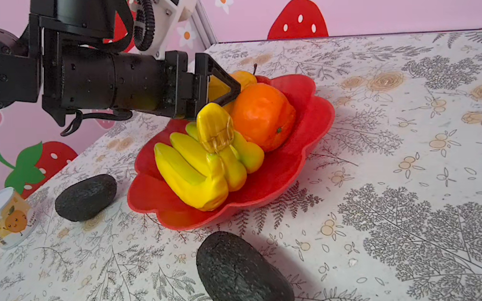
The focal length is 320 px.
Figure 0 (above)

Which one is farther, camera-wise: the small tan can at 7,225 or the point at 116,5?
the small tan can at 7,225
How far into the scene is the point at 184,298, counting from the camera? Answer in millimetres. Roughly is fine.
around 299 mm
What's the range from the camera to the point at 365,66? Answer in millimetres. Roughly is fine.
around 479 mm
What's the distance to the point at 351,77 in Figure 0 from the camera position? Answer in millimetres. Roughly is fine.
around 469 mm
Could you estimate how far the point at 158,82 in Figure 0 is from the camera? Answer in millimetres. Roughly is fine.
around 304 mm
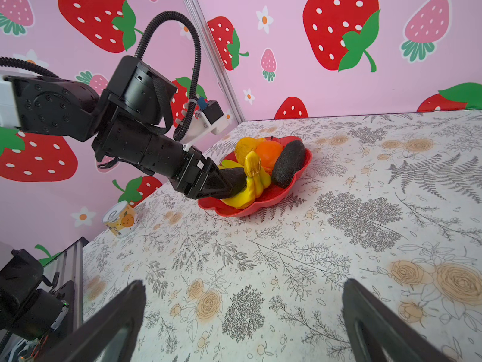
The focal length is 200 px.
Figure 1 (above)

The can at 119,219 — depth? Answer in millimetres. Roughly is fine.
around 540 mm
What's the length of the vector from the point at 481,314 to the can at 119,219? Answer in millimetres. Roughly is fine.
around 642 mm
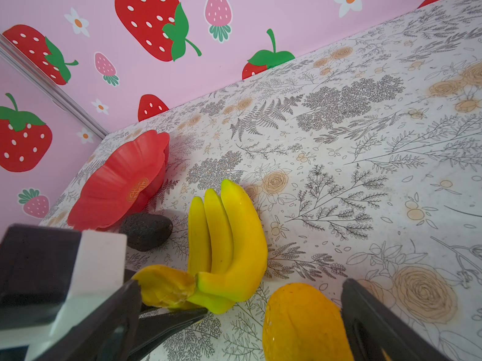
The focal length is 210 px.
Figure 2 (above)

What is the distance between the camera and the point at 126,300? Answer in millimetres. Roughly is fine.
around 85 mm
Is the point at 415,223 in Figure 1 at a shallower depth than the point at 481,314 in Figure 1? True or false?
false
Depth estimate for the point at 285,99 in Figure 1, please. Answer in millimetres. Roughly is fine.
around 708 mm
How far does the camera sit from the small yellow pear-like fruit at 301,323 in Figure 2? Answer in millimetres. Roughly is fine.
around 136 mm
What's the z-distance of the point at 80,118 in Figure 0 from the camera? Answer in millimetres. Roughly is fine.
around 294 mm
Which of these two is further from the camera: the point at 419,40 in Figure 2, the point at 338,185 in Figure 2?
the point at 419,40 in Figure 2
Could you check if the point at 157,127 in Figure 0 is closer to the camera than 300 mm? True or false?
false
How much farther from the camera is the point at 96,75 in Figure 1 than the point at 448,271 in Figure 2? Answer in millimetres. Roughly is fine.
453 mm
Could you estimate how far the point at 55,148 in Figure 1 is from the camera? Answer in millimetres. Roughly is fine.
around 596 mm
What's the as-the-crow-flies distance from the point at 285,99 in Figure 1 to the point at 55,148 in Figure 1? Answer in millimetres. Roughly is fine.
around 729 mm
